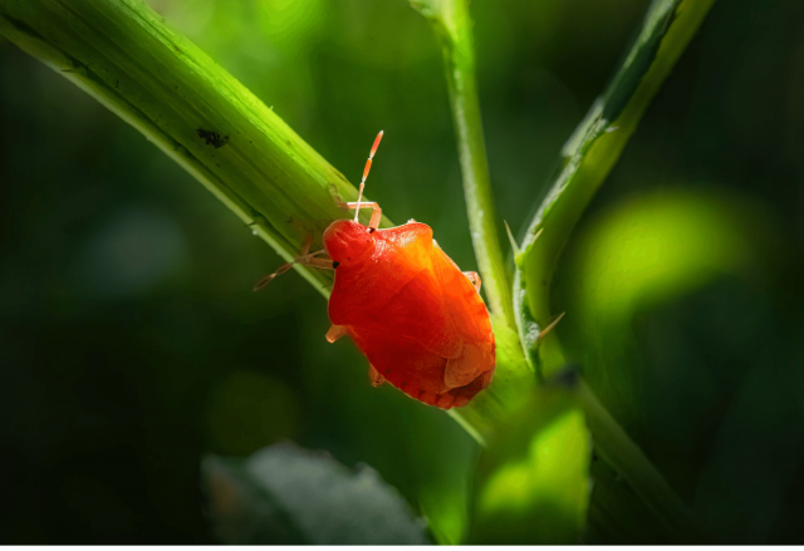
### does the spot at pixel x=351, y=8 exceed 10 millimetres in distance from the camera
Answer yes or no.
yes

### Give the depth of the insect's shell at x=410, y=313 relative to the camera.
Estimated at 28 millimetres.

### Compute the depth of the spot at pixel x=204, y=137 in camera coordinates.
23 millimetres.

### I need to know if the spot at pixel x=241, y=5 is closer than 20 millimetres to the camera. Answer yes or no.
no

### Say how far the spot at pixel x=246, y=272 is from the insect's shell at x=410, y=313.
Approximately 14 millimetres.

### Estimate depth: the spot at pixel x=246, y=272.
The spot at pixel x=246, y=272 sits about 37 millimetres away.

